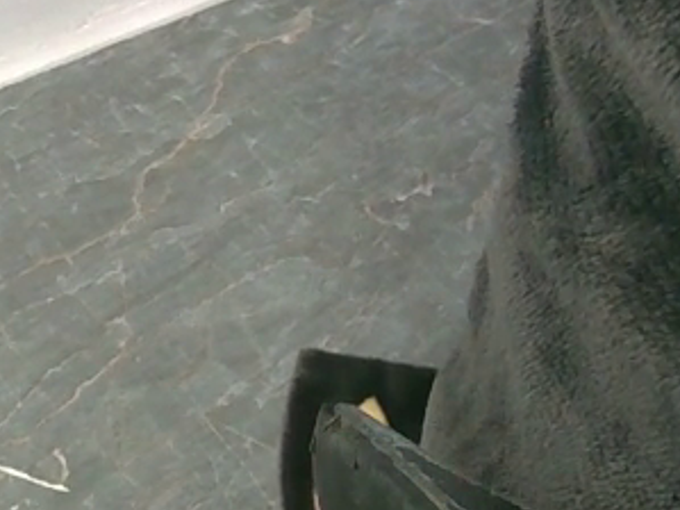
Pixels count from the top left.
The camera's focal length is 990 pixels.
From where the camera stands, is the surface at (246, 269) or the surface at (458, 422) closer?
the surface at (458, 422)
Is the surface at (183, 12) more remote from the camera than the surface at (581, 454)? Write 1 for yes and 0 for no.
1
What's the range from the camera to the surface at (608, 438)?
roughly 151 mm
